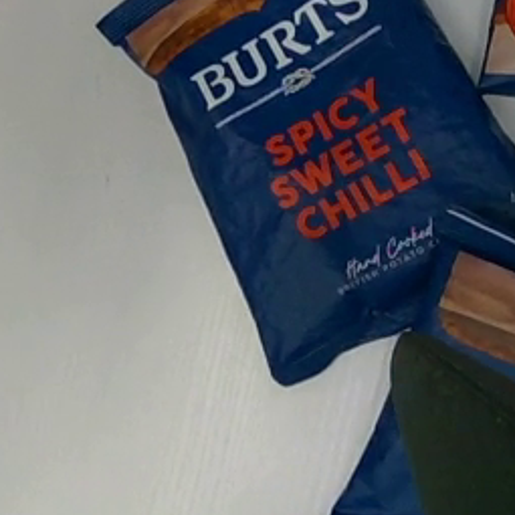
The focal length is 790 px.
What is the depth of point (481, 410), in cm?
10.7
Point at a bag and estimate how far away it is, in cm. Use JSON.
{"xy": [330, 118], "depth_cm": 32.1}
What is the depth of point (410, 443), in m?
0.14
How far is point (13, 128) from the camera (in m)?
0.43
